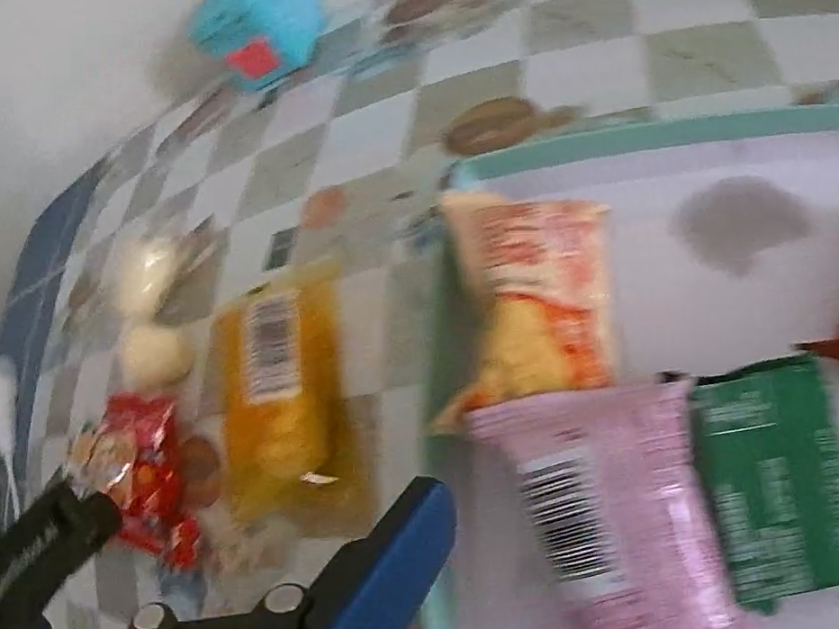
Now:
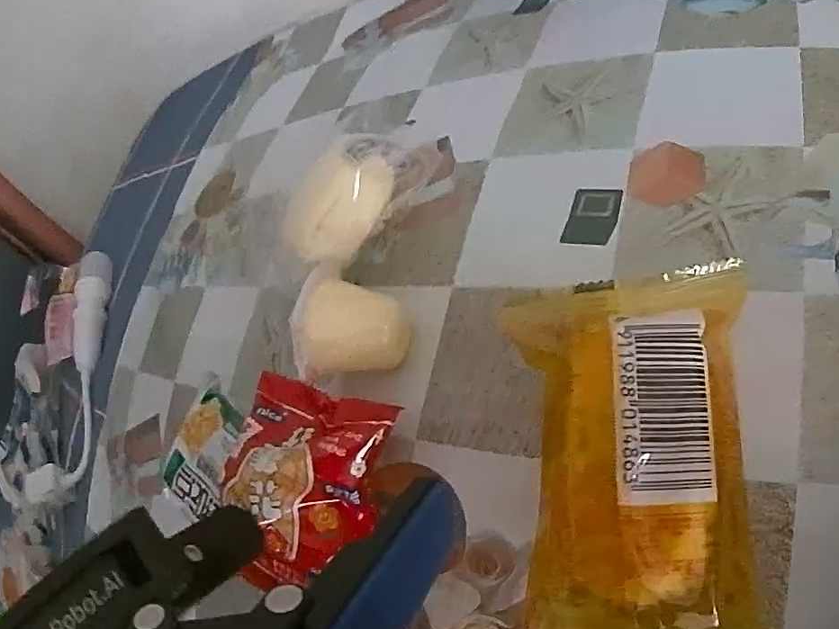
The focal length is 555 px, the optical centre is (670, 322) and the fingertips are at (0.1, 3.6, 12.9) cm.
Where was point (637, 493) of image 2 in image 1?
[254, 398]
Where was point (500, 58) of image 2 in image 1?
[244, 147]
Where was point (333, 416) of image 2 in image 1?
[144, 410]
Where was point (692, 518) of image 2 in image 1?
[284, 409]
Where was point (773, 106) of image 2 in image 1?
[390, 139]
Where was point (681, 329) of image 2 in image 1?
[284, 298]
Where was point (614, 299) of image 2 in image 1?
[264, 292]
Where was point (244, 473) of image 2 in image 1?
[97, 453]
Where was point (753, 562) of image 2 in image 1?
[354, 448]
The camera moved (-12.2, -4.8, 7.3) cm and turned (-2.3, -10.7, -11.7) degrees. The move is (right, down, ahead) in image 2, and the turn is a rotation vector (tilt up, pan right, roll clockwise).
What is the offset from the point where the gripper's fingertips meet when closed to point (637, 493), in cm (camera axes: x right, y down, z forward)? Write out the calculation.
In image 1: (254, 398)
Lens distortion: too large to triangulate
Depth by eye ≈ 12.7 cm
Right of the camera ≈ -0.8 cm
Down from the camera ≈ 4.1 cm
Offset = (right, down, depth) - fingertips = (-0.8, 4.1, 12.7) - (0.1, 3.6, 12.9) = (-0.9, 0.5, -0.2) cm
Between the fingers? yes
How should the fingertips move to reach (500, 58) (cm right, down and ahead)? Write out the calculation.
In image 1: (244, 147)
Lens distortion: too large to triangulate
Depth by eye ≈ 26.4 cm
Right of the camera ≈ -9.2 cm
Down from the camera ≈ -14.2 cm
Offset = (right, down, depth) - fingertips = (-9.2, -14.2, 26.4) - (0.1, 3.6, 12.9) = (-9.3, -17.8, 13.5) cm
Between the fingers? no
